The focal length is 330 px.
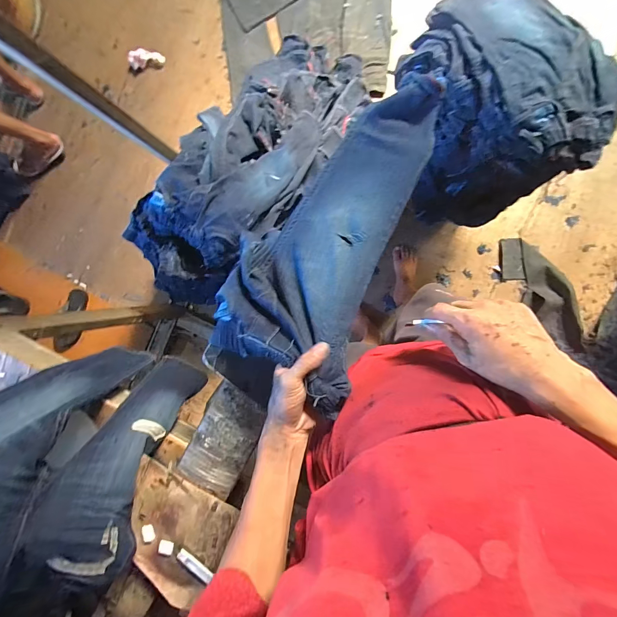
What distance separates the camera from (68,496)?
1.507 ft

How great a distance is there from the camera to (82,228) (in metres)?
1.46

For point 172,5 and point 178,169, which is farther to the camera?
point 172,5

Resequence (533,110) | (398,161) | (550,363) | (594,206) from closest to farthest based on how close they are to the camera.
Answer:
(550,363), (398,161), (533,110), (594,206)

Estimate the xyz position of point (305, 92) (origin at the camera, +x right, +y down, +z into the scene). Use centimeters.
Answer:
(-1.2, -73.0, 109.7)

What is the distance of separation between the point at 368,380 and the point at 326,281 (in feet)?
0.47

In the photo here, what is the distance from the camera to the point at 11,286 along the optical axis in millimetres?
1475

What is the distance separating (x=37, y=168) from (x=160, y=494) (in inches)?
61.60

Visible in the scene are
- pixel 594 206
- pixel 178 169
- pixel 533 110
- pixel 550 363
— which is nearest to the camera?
pixel 550 363

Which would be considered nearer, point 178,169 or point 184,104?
point 178,169

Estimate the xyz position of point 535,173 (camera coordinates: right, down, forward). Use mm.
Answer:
(524, -313, 753)

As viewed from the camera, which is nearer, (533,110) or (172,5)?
(533,110)

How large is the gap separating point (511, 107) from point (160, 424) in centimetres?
89.8

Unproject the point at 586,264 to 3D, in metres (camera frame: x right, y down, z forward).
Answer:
(1.161, -0.182, 1.357)

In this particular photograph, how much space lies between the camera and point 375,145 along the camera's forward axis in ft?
1.50

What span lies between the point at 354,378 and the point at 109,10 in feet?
6.49

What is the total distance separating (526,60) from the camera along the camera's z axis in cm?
64.7

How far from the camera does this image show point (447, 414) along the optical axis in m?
0.33

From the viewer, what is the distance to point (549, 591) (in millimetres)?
169

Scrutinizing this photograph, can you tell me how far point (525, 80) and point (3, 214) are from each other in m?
2.02

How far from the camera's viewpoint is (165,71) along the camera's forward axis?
1461 millimetres

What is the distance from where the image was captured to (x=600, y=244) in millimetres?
1350

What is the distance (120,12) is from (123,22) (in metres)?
0.04
